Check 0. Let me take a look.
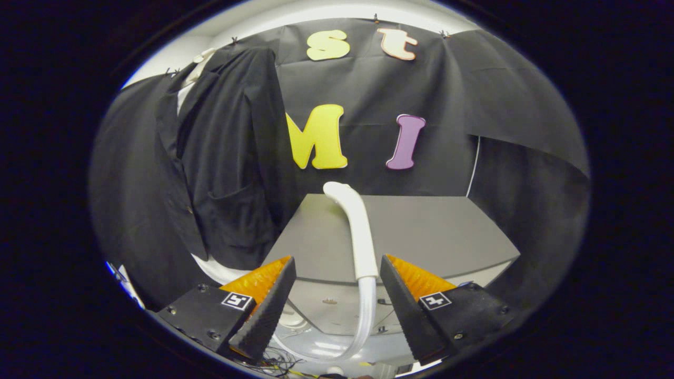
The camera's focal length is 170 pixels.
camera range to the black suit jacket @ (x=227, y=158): 28 centimetres
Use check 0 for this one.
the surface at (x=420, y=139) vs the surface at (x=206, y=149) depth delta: 42 centimetres
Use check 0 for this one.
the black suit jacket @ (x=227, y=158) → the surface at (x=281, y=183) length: 15 centimetres
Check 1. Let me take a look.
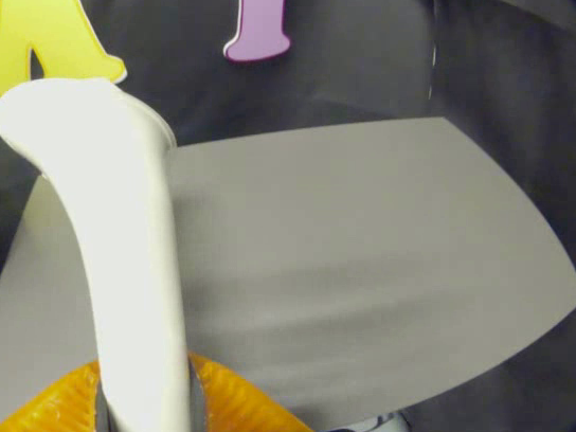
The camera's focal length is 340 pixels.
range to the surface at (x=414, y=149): 34 centimetres
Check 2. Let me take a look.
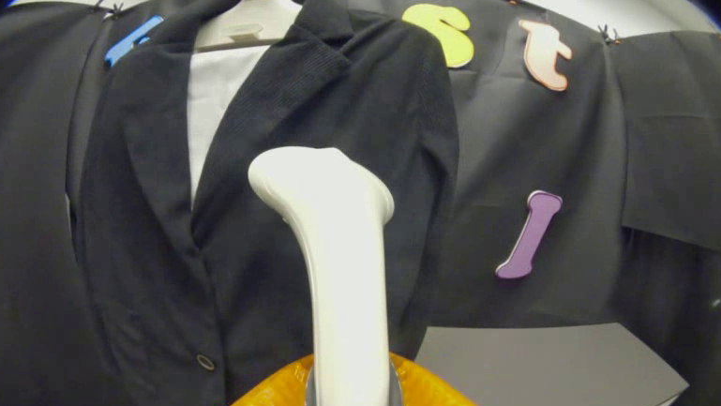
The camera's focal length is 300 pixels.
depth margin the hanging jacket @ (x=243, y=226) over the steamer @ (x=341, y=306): 13 centimetres
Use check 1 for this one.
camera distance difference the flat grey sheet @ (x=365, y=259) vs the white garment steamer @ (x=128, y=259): 13 centimetres
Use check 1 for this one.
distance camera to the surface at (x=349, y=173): 31 centimetres
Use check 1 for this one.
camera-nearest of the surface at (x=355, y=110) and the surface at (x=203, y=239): the surface at (x=203, y=239)
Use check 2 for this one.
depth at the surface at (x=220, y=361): 23 centimetres
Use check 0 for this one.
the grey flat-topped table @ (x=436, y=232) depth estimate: 30 centimetres
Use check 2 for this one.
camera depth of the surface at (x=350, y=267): 11 centimetres
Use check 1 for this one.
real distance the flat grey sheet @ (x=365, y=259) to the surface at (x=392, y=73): 64 centimetres
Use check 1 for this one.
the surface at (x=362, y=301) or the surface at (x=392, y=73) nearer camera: the surface at (x=362, y=301)
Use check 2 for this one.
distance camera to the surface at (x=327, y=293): 11 centimetres
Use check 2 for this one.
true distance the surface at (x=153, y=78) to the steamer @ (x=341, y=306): 29 centimetres
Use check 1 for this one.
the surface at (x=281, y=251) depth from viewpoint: 25 centimetres
